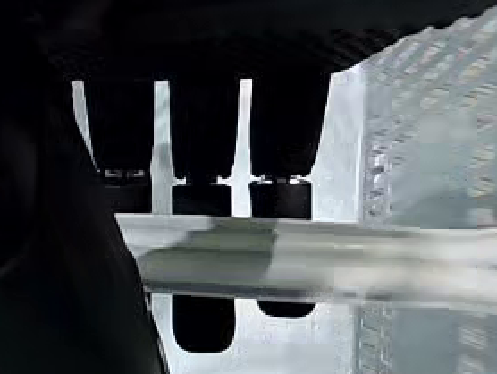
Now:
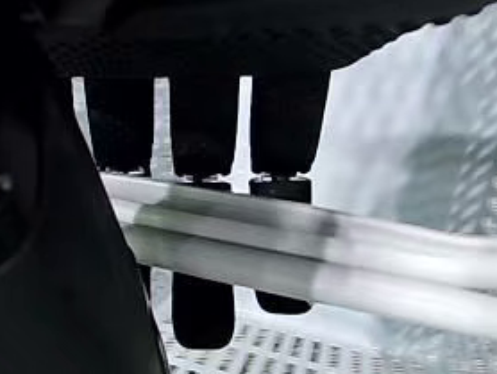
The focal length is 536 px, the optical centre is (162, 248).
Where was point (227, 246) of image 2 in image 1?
moved
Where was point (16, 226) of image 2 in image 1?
on the gripper
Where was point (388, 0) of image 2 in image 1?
on the gripper
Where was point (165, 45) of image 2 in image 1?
on the gripper
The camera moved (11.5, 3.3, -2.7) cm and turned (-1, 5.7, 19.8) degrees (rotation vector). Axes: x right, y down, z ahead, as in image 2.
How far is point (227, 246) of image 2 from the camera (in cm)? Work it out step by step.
In image 1: it moved, so can't triangulate
Estimated depth ≈ 10.9 cm
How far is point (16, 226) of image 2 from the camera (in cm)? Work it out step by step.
In image 1: it moves with the camera, so can't triangulate
Estimated depth ≈ 5.3 cm
